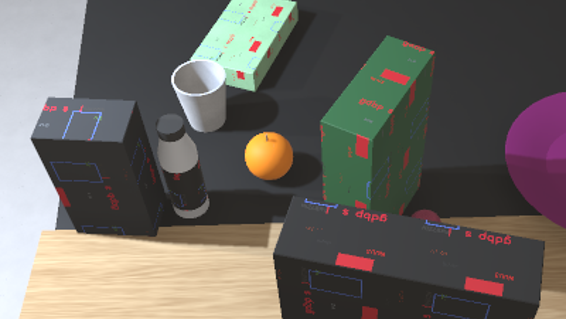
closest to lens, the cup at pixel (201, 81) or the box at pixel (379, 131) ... box
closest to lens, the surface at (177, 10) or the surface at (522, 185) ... surface at (522, 185)
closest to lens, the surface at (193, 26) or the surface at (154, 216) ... surface at (154, 216)
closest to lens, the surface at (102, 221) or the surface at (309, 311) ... surface at (309, 311)
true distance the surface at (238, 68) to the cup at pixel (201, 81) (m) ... 0.06
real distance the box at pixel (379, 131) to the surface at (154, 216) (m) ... 0.32
